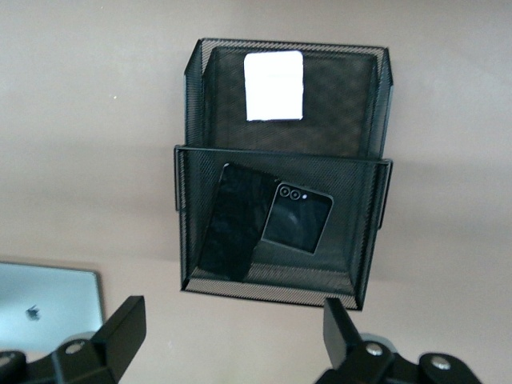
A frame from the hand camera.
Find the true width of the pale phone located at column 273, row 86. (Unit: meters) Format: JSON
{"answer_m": 0.076}
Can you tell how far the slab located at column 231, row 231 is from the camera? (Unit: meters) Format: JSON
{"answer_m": 0.410}
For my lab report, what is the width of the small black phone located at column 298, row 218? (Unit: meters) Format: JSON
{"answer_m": 0.070}
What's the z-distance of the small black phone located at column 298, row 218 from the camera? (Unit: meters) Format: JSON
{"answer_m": 0.390}
